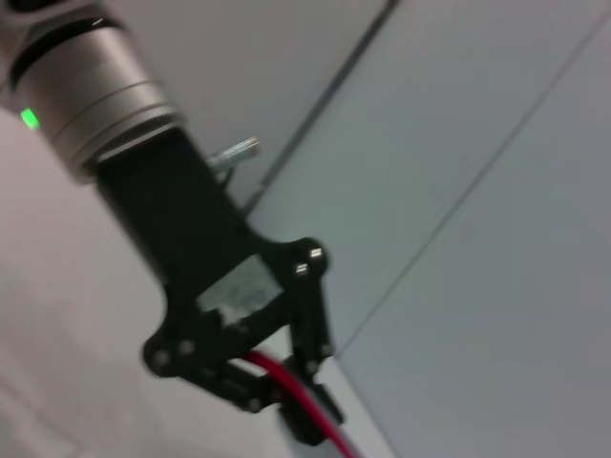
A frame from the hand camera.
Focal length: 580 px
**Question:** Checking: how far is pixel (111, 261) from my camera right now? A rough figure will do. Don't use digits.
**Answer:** forty-one centimetres

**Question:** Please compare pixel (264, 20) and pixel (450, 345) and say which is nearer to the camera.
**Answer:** pixel (450, 345)

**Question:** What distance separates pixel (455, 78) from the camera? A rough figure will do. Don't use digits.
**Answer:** fifty-six centimetres

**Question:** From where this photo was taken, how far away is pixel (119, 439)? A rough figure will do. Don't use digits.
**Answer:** twenty-eight centimetres

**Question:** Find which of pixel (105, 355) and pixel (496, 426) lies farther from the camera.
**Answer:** pixel (496, 426)

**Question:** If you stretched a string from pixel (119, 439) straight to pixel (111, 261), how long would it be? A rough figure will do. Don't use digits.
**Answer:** fifteen centimetres

